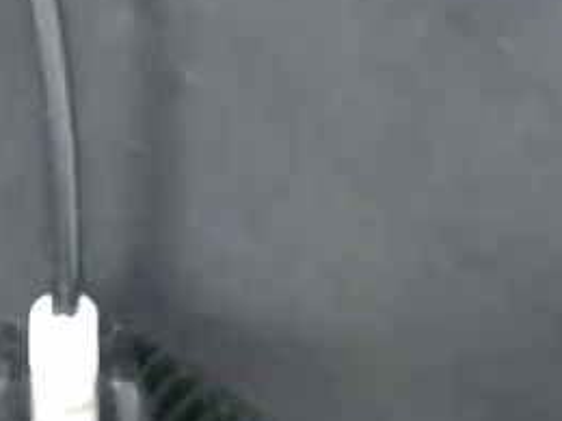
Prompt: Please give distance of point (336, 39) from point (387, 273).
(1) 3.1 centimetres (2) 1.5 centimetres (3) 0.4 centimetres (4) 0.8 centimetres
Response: (1) 3.1 centimetres

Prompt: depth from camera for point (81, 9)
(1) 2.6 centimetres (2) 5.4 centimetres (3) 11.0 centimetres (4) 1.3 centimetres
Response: (3) 11.0 centimetres

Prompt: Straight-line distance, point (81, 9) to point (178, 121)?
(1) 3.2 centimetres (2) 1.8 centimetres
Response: (2) 1.8 centimetres

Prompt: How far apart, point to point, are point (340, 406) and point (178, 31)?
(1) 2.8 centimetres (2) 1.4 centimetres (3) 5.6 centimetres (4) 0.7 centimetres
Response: (3) 5.6 centimetres

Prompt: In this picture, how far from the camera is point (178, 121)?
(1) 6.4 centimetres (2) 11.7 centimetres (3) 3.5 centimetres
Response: (2) 11.7 centimetres

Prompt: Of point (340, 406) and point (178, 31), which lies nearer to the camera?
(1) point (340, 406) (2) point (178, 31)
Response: (2) point (178, 31)

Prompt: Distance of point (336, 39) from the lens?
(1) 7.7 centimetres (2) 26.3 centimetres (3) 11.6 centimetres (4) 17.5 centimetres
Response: (3) 11.6 centimetres

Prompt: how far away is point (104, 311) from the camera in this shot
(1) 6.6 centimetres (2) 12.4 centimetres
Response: (2) 12.4 centimetres

